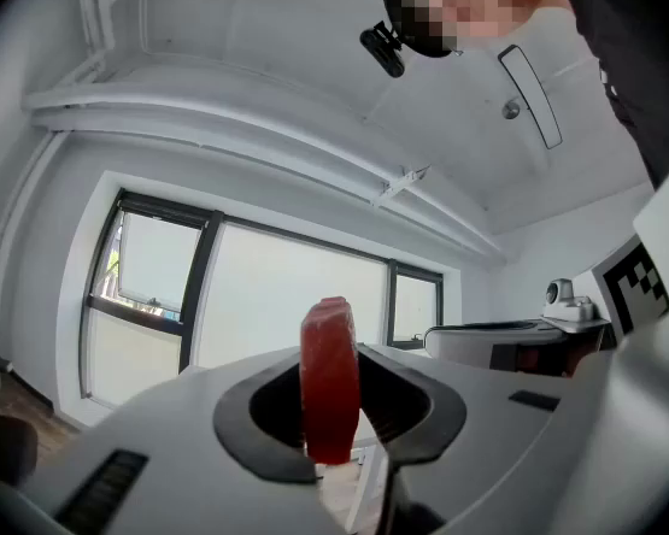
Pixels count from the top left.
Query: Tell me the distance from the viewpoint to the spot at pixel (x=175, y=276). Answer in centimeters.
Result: Roughly 111.6 centimeters
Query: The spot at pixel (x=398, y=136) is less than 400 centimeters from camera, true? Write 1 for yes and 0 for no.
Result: 1
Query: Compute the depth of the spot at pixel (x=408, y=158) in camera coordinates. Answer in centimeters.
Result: Roughly 178.2 centimeters
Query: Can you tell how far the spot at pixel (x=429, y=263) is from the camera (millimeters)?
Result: Roughly 1820 millimeters
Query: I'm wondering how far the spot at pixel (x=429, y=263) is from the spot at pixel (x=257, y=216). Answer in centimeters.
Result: Roughly 171.6 centimeters
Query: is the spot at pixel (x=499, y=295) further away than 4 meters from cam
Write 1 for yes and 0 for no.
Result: 0
